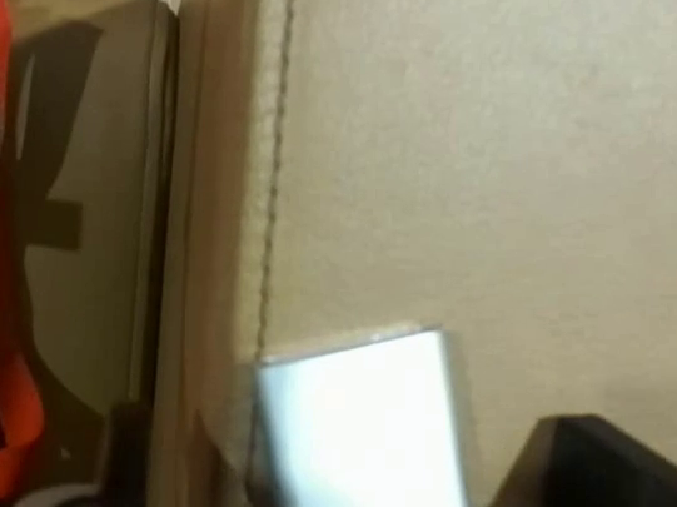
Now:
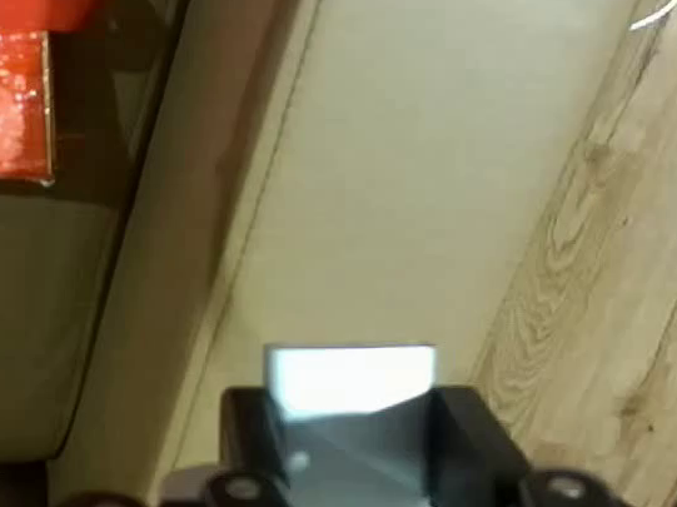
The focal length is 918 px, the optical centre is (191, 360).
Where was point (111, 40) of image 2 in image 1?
[67, 471]
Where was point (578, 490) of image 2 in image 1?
on the gripper
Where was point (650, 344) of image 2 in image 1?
out of view
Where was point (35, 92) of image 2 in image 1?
out of view
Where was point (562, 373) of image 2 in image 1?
out of view
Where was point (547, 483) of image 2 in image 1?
on the gripper
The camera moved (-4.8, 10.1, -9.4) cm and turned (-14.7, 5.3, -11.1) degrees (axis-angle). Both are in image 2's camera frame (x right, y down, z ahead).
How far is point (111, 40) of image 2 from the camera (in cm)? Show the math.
Same point in image 1: (67, 471)
Lens distortion: small
Corrected for the turn = (67, 471) rotated by (14.7, -5.3, 11.1) degrees = (-18, 200)
Shift in y = 200 - 40 = 160 px
Pixels from centre = 200 - 360 = -160 px
Depth = (focal length * move down - pixels from centre * move ahead) / shift = (918 * 10.1 - (-160) * (-9.4)) / 160 = (9271.8 - 1504) / 160 = 7767.8 / 160 = 48.5 cm
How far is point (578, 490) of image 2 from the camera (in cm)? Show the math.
Same point in image 1: it moves with the camera, so can't triangulate
Depth: about 12.7 cm
